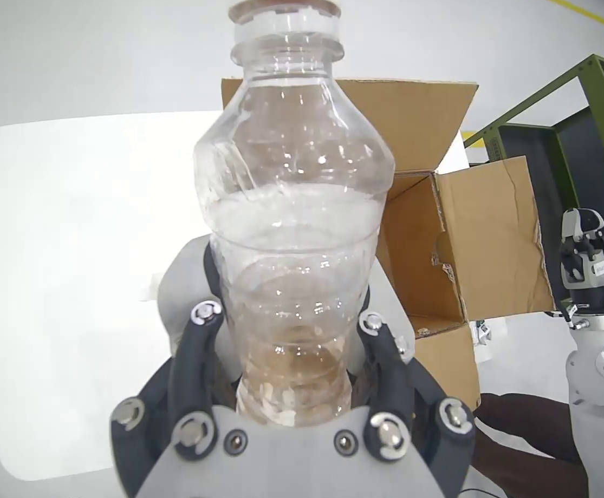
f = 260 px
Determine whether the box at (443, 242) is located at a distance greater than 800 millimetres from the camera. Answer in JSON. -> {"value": false}
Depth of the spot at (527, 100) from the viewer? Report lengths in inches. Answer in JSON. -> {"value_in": 30.9}
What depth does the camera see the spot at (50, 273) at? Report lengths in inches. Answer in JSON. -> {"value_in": 15.2}
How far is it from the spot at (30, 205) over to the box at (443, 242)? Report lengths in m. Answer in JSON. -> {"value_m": 0.673}
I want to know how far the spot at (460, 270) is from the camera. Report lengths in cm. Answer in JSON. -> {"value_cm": 38.4}
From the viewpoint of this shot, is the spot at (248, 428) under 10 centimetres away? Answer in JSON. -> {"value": true}
